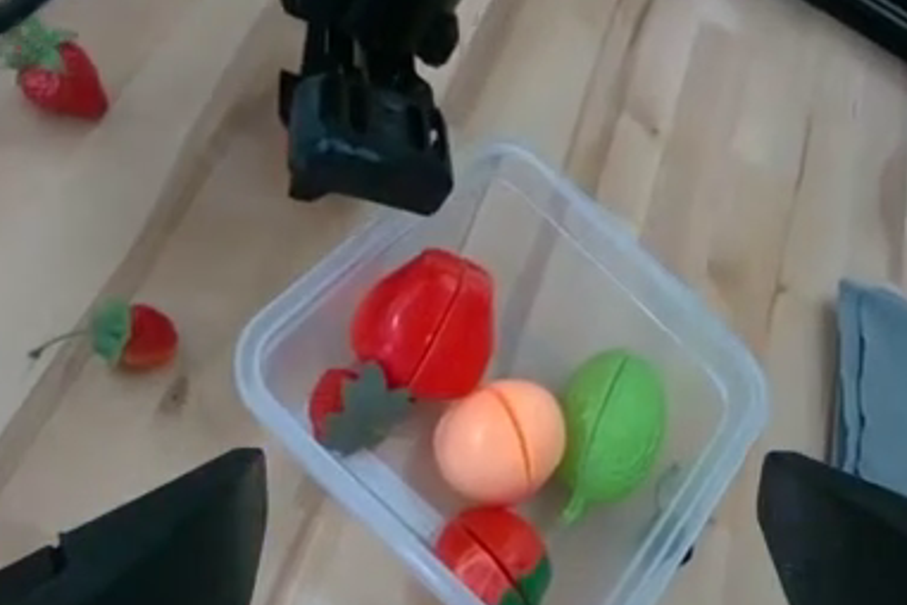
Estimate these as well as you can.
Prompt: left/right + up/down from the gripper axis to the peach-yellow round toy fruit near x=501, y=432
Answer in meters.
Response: right 0.010 and down 0.074

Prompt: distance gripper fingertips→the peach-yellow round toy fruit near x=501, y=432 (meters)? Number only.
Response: 0.183

